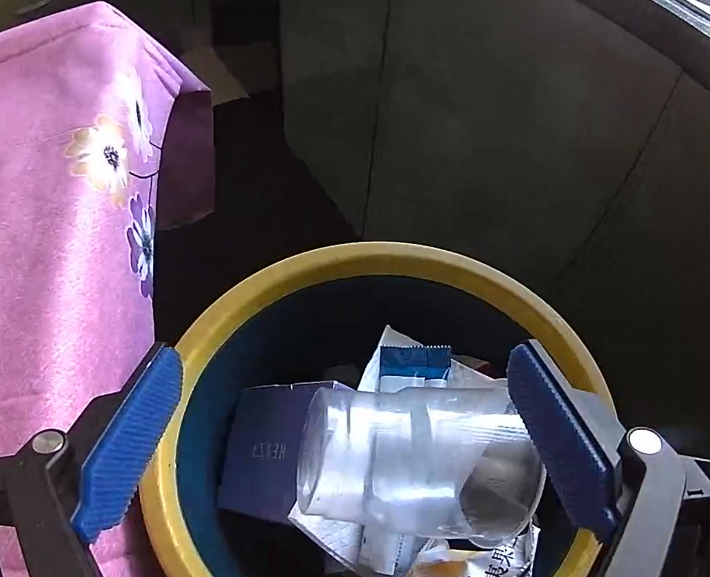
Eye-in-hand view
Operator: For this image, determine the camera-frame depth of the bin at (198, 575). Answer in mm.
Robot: 147 millimeters
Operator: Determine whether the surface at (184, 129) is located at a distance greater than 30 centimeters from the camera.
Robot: yes
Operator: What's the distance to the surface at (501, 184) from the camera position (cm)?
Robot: 53.8 centimeters
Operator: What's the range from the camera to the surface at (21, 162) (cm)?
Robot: 20.5 centimeters
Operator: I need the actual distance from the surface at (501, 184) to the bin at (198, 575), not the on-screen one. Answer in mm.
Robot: 523 millimeters
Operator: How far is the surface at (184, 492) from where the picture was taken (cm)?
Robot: 18.8 centimeters
